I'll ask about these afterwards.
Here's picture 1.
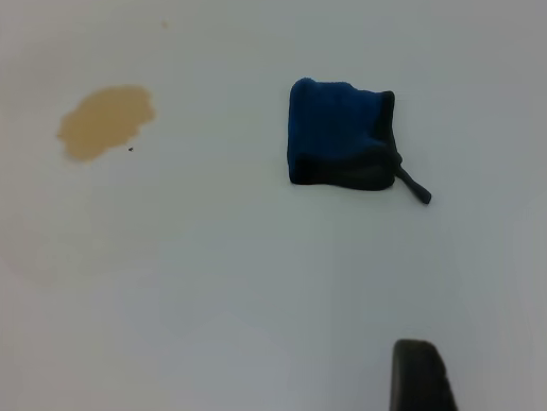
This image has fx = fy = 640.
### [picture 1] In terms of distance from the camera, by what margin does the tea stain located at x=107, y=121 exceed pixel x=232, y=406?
Approximately 6 in

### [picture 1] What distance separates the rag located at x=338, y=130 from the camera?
Approximately 23 in

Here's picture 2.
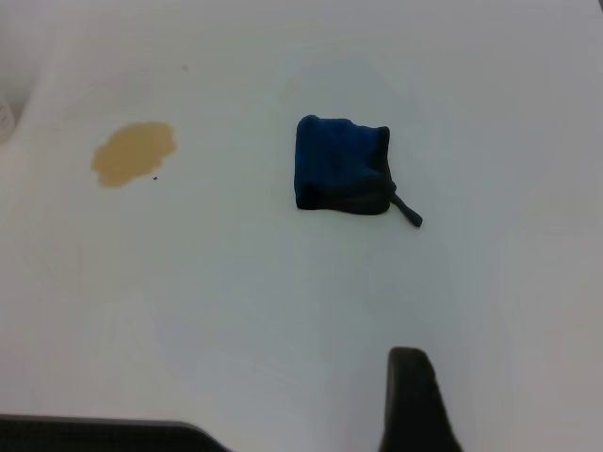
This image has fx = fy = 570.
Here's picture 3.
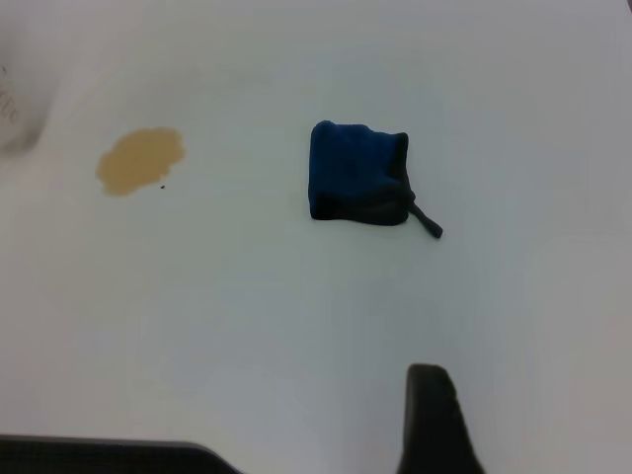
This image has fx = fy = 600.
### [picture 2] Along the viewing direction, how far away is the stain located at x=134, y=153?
Approximately 24 in

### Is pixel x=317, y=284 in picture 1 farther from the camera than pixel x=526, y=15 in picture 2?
No

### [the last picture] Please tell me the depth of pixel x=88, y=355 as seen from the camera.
Approximately 20 in

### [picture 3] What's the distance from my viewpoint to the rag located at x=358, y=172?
Approximately 23 in

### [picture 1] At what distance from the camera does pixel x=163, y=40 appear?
Approximately 27 in

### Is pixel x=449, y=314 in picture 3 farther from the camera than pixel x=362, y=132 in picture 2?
No

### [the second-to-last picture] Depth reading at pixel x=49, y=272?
Approximately 21 in

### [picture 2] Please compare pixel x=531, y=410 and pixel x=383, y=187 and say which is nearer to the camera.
Pixel x=531, y=410

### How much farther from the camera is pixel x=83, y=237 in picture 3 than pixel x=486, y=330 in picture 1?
3 in

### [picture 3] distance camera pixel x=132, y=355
Approximately 20 in

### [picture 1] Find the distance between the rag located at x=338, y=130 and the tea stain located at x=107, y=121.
Approximately 9 in

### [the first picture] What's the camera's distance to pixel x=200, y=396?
Approximately 19 in

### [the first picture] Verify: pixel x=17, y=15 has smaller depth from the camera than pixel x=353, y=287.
No

